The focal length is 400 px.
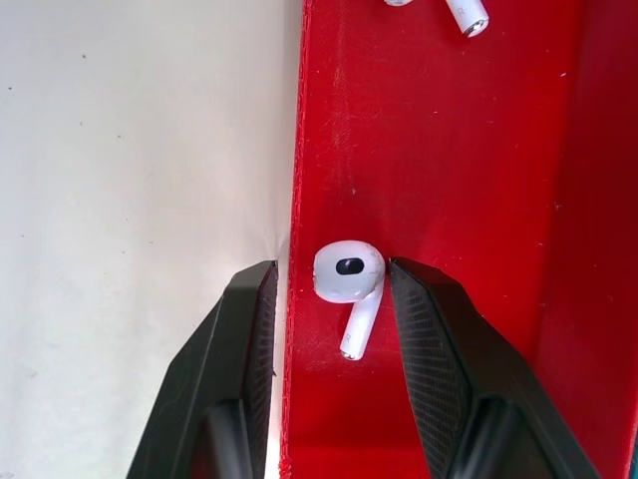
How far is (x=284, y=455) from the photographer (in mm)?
106

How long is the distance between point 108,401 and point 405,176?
10.6 cm

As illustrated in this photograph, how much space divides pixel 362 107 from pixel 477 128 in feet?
0.10

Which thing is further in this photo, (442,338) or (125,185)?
(125,185)

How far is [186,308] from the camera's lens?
0.11 m

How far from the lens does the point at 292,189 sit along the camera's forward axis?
0.10 m

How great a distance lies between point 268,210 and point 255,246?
0.42 inches

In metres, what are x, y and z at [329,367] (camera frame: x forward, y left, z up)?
(0.108, -0.004, -0.035)

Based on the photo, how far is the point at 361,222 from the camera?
105 mm

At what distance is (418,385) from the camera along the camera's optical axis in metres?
0.08

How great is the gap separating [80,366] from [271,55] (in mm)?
102

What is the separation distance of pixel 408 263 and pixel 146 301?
0.07m

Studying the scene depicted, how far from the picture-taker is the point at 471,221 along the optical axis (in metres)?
0.11

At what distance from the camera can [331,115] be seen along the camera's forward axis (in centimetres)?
10.1

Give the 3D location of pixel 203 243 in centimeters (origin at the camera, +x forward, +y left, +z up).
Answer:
(10.9, 3.0, -0.1)

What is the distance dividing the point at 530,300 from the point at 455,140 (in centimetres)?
5.0

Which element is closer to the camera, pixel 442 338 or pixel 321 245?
pixel 442 338

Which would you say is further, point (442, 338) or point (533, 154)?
point (533, 154)

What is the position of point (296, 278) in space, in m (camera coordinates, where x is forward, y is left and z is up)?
(0.107, 0.005, -0.010)

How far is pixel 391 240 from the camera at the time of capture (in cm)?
10.6

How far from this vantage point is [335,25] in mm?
98
